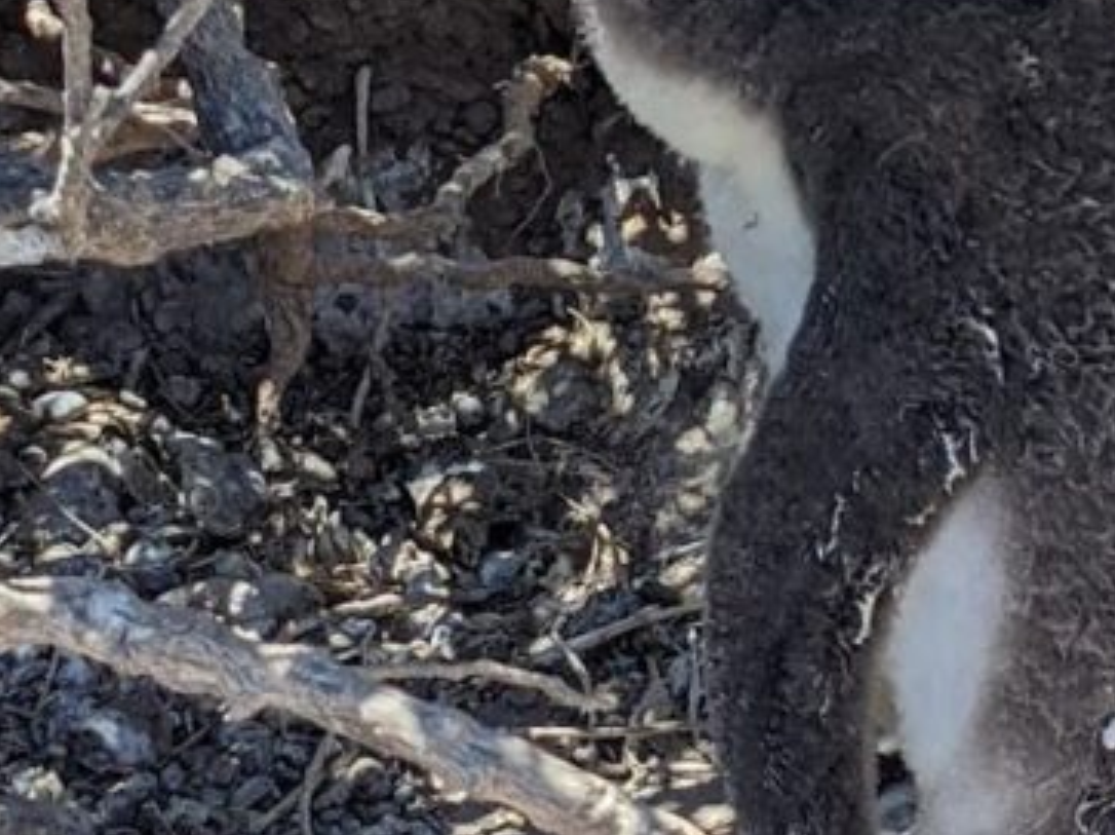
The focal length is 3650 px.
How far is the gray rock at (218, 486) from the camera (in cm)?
424.2
